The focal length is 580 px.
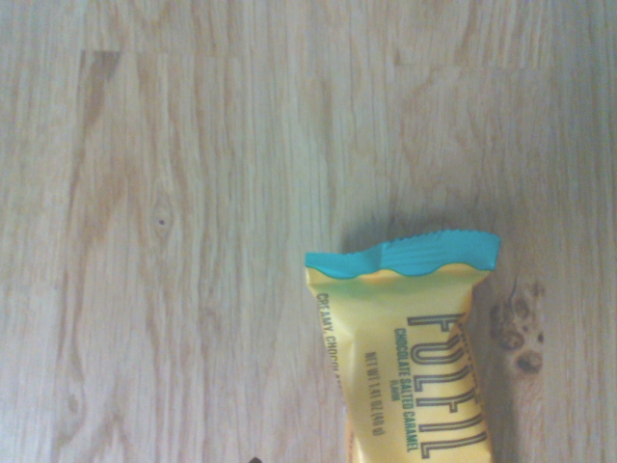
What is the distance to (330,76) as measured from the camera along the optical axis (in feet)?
0.621

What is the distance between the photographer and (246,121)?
0.188 metres

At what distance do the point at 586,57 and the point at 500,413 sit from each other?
4.62 inches

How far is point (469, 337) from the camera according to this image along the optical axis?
184mm

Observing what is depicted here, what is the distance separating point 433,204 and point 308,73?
58 mm

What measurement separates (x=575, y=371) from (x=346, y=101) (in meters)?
0.112

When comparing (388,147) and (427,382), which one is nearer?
(427,382)

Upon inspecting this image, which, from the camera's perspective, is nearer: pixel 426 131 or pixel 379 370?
pixel 379 370

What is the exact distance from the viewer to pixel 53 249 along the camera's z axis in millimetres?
184

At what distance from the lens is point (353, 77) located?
0.622 feet

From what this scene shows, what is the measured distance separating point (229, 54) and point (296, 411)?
0.115 m

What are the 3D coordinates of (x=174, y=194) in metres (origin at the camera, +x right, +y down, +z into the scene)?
(-0.043, -0.010, 0.186)

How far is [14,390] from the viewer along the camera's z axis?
0.594 feet

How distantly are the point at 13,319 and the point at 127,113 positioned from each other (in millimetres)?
73

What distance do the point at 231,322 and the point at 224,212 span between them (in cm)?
3.5

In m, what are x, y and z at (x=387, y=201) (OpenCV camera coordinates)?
(0.025, -0.008, 0.187)

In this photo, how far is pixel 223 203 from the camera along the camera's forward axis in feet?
0.610

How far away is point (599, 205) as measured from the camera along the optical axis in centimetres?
18.9

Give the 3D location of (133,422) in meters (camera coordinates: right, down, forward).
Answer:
(-0.054, 0.060, 0.181)

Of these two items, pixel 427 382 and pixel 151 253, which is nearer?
pixel 427 382

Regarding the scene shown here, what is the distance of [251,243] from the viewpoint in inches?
7.30
